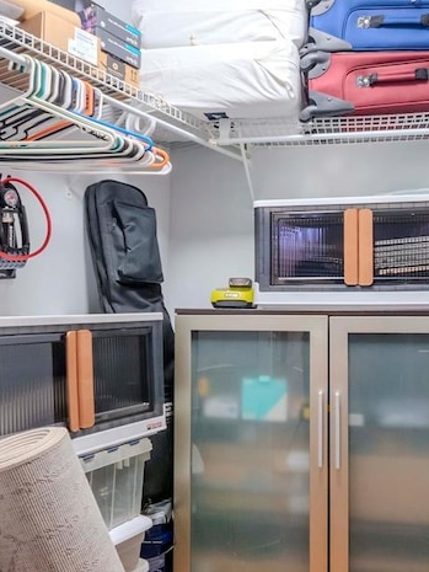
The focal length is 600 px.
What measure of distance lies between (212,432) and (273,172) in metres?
1.15

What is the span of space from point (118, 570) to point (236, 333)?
3.42 feet

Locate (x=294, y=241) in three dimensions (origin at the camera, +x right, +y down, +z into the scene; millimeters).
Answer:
(296, -162, 2189)

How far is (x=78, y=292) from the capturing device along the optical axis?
220 cm

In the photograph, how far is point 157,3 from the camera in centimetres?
213

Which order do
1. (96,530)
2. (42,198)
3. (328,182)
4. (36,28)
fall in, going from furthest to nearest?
(328,182) → (42,198) → (36,28) → (96,530)

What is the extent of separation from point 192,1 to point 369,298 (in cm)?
119

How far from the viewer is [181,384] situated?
2.22 meters

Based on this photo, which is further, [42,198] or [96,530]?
[42,198]

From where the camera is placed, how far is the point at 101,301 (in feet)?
7.38

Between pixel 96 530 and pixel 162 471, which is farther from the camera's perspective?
pixel 162 471

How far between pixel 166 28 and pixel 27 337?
3.95 ft

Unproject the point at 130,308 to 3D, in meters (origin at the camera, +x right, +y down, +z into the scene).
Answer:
(-0.31, 0.09, 2.26)

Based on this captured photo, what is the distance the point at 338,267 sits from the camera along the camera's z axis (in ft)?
6.99

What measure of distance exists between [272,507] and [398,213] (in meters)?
1.14

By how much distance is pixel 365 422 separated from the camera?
6.80 feet

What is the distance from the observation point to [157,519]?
2.12m

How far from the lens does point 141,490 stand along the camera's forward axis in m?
2.03

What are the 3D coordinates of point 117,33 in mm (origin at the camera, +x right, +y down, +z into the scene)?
(-301, -787, 1899)

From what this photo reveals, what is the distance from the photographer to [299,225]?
7.15ft

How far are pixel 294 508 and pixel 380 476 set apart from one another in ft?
1.07

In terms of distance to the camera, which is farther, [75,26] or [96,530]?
[75,26]

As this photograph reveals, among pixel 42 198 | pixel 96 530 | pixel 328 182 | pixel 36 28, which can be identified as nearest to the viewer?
pixel 96 530
